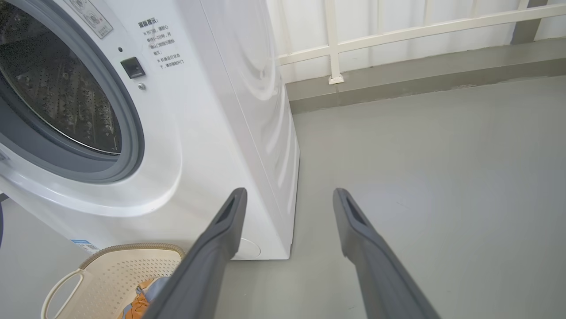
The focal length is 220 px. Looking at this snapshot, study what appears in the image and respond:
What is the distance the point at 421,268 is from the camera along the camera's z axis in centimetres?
41.1

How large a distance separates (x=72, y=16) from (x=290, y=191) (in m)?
0.472

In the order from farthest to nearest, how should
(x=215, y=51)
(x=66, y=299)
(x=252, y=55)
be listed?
(x=66, y=299) > (x=252, y=55) > (x=215, y=51)

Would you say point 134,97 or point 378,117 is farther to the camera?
point 378,117

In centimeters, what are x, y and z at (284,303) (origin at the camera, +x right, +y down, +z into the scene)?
(0.6, 28.6, 42.6)

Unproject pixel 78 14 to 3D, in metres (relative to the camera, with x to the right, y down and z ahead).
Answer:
(-0.216, -0.153, 0.218)

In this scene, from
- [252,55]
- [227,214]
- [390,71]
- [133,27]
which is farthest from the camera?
[390,71]

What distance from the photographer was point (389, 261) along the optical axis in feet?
0.209

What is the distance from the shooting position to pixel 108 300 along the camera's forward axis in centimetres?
48.2

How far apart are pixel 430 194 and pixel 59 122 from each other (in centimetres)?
86.1

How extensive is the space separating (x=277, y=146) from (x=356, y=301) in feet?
1.089

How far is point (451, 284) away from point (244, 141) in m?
0.441

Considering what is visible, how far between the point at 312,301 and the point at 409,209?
0.308m

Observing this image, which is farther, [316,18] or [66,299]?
[316,18]

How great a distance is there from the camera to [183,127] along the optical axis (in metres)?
0.275

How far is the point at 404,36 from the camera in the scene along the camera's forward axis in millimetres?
883

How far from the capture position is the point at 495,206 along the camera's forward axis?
465mm

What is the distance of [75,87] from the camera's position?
52.5 centimetres

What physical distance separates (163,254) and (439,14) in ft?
4.061

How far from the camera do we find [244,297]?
0.456 meters

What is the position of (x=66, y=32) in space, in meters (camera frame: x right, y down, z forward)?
(-0.240, -0.141, 0.229)

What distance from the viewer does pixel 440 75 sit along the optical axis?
848 millimetres

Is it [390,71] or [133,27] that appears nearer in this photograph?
[133,27]
